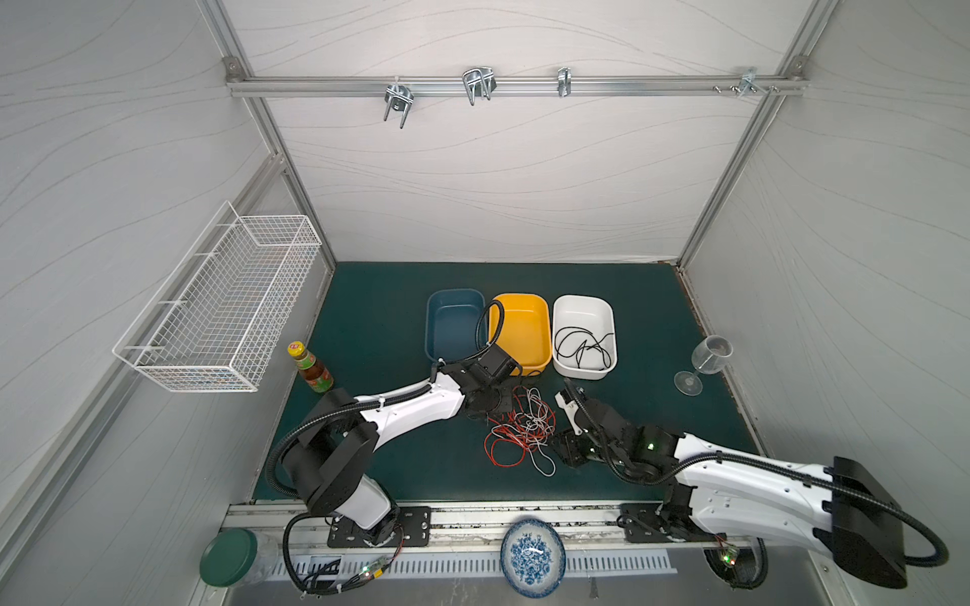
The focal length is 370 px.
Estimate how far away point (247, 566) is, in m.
0.624
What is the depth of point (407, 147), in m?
0.960
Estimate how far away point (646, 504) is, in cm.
77.6
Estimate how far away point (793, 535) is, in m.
0.507
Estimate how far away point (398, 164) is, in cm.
99.0
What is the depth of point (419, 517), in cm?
75.7
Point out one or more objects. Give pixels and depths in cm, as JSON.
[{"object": "black cable", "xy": [601, 349], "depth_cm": 101.8}, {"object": "blue white patterned plate", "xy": [533, 554], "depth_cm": 71.2}, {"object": "white plastic bin", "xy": [584, 347], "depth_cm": 100.5}, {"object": "sauce bottle yellow cap", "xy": [319, 379], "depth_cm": 88.7}, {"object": "white wire basket", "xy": [211, 324], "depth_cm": 68.5}, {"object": "metal crossbar rail", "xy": [386, 87], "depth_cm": 78.7}]
